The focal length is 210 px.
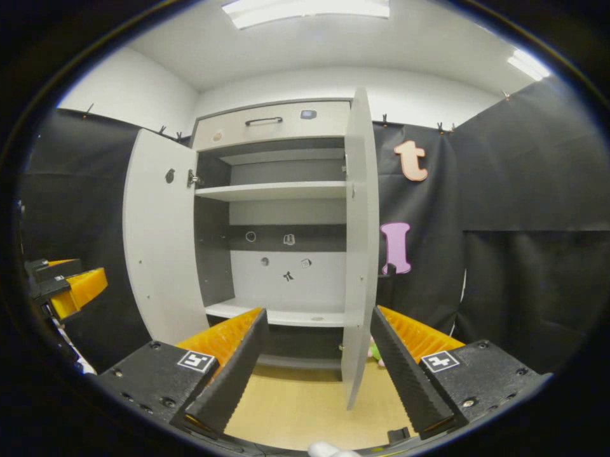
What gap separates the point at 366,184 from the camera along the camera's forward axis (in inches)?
9.38

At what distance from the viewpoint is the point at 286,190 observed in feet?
1.853

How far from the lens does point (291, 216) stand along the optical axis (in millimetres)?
804

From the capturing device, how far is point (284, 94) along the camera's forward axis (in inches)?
47.70

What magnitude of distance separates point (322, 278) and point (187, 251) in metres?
0.531

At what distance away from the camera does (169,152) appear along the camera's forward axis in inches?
18.44

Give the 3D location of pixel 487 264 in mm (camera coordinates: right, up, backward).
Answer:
(973, -217, -748)

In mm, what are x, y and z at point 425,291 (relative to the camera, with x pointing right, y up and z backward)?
(695, -416, -981)

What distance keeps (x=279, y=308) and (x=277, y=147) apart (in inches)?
25.23

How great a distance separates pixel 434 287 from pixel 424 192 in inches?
24.72

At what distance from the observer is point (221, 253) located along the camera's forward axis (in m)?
0.763

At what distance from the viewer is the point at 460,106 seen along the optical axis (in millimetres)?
971

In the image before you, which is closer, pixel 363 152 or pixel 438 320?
pixel 363 152

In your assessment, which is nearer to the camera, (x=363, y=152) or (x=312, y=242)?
(x=363, y=152)

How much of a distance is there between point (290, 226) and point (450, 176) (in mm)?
1017

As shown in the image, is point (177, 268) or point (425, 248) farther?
point (425, 248)

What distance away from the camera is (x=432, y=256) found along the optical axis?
0.978 m

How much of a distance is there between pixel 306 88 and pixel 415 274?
162.0 cm

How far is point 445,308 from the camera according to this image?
94.7 centimetres

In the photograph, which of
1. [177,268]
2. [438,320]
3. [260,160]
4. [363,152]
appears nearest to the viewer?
[363,152]

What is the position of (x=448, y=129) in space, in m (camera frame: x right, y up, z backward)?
(0.988, 0.807, -1.000)

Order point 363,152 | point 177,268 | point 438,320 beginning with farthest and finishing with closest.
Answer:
1. point 438,320
2. point 177,268
3. point 363,152

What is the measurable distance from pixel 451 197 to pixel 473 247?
357mm
